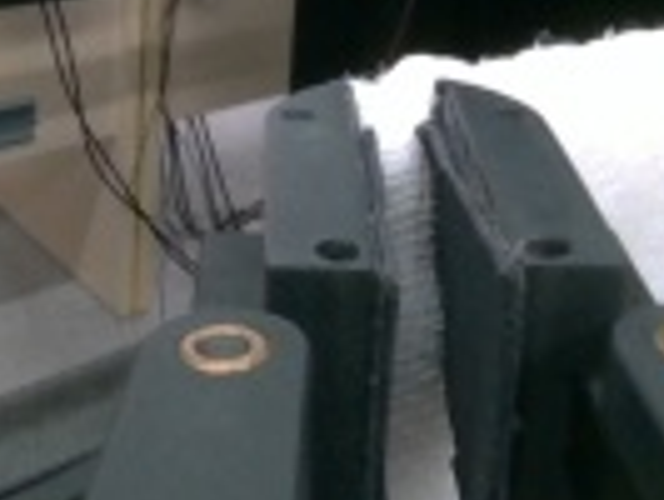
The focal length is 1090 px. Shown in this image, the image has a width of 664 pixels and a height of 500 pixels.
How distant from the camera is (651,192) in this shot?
0.445 feet

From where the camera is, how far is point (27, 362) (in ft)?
5.308

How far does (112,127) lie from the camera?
5.078 feet

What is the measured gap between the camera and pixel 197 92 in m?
1.613

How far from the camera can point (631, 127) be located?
0.132 meters

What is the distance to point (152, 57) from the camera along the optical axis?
152.3 centimetres

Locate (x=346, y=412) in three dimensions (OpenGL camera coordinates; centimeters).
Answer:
(0.1, -1.2, -8.1)

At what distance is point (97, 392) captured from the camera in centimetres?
158.2

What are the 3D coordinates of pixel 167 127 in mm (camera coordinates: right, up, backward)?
(-249, 185, -1619)

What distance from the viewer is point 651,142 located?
0.440 ft

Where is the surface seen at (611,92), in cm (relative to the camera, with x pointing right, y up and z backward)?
(3.4, 1.9, -13.1)

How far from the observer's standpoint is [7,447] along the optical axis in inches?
57.62
